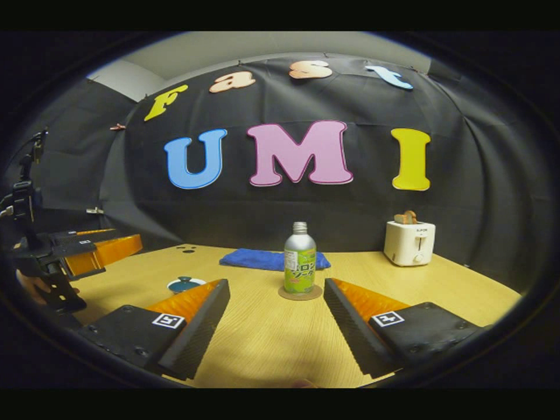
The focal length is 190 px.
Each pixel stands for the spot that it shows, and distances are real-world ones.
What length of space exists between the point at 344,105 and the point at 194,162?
0.674m

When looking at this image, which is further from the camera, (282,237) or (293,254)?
(282,237)

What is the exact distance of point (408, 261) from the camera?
43.9cm

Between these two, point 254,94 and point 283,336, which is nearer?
point 283,336

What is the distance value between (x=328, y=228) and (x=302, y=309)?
42.2 cm

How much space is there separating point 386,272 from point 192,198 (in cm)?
79.9

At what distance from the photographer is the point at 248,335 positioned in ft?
0.722

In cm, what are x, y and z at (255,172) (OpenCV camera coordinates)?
(-9.4, -16.1, 68.5)

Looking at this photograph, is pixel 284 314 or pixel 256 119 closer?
pixel 284 314

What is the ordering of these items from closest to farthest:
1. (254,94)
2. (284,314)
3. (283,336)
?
(283,336), (284,314), (254,94)

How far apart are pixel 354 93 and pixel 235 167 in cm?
62.5

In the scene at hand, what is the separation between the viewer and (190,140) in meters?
0.687

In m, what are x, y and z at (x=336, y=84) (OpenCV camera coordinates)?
(0.246, -0.615, 0.592)

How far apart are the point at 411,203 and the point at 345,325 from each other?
0.700m

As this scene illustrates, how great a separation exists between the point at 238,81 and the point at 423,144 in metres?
0.859

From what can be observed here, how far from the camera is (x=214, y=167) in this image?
68.4 centimetres

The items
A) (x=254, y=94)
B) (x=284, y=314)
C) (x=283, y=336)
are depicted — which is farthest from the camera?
(x=254, y=94)

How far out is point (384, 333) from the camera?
2.23 inches

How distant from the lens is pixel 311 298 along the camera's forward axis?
346mm

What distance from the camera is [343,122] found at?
60.7 cm

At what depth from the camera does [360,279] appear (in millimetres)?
421

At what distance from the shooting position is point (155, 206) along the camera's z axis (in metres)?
0.768

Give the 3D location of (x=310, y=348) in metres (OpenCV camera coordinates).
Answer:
(0.044, 0.219, 0.185)
